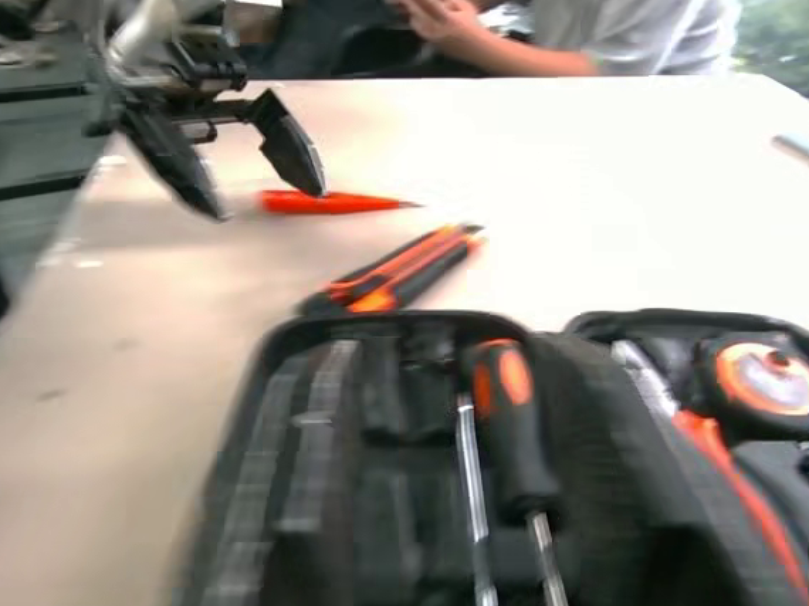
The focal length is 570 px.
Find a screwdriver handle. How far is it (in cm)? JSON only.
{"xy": [527, 484], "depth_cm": 19.9}
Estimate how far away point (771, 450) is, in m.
0.209
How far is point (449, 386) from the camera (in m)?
0.249
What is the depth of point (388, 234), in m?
0.372
